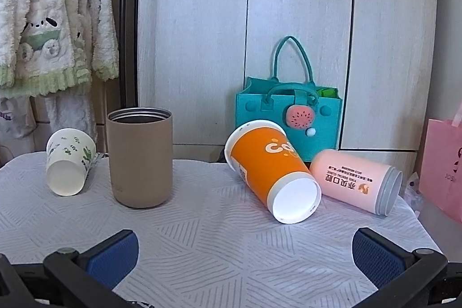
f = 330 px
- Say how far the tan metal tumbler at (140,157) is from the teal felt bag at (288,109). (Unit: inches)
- About 23.8 in apart.
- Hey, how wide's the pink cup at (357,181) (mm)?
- I'd say 59 mm.
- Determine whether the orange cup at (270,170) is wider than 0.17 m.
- no
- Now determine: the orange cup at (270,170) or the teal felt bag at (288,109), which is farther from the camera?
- That would be the teal felt bag.
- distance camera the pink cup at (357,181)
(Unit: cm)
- That's 38.1 cm.
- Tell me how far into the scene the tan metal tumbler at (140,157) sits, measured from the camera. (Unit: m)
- Roughly 0.350 m from the viewpoint.
